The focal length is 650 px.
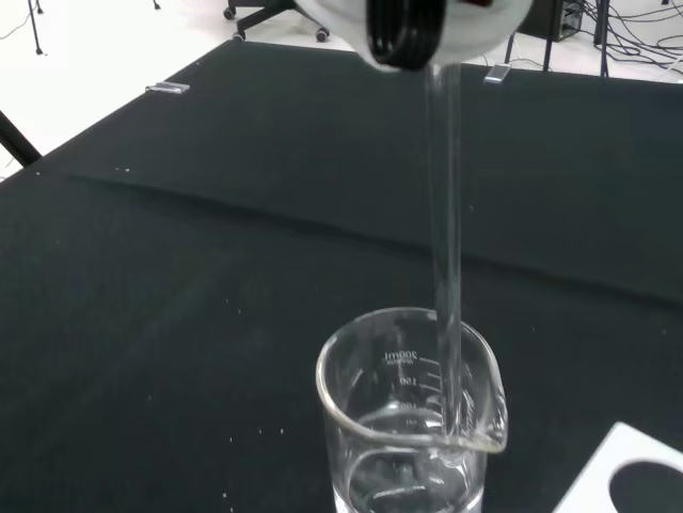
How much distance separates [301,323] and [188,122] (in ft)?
1.049

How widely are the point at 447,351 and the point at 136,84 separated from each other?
2.716 m

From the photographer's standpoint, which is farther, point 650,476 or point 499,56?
point 499,56

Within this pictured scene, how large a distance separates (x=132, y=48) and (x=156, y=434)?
3.044 m

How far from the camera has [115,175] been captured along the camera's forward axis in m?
0.566

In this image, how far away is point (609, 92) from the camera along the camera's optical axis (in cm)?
62.7

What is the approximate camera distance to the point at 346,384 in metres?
0.262

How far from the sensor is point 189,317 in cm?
41.5

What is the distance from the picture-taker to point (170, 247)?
477 mm

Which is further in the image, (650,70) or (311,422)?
(650,70)

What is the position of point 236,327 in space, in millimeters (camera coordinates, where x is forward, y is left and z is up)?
(405, 67, -43)

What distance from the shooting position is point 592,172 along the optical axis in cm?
51.7

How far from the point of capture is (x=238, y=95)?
0.683 meters

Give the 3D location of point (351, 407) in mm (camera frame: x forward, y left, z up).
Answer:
(270, -3, -62)

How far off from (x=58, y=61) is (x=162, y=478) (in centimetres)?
309.8

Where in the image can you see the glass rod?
(446, 247)

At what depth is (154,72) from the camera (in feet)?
9.227

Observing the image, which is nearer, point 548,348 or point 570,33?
point 548,348
